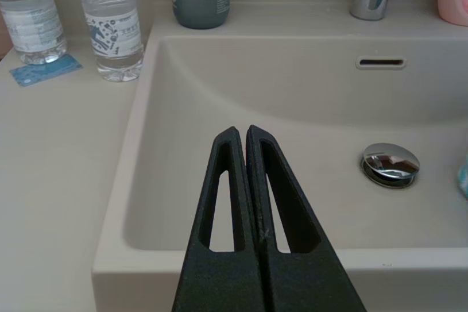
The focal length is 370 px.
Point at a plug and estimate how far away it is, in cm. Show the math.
Position in the image: (390, 164)
Edges: (361, 156), (416, 174)
Apparent size = sqrt((416 - 361)^2 + (174 - 156)^2) = 58 px
Physical size: about 6.5 cm
Depth = focal length * physical size / apparent size = 370 * 6.5 / 58 = 41.5 cm
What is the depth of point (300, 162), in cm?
45.9
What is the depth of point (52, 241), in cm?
30.0
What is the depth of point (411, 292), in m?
0.237
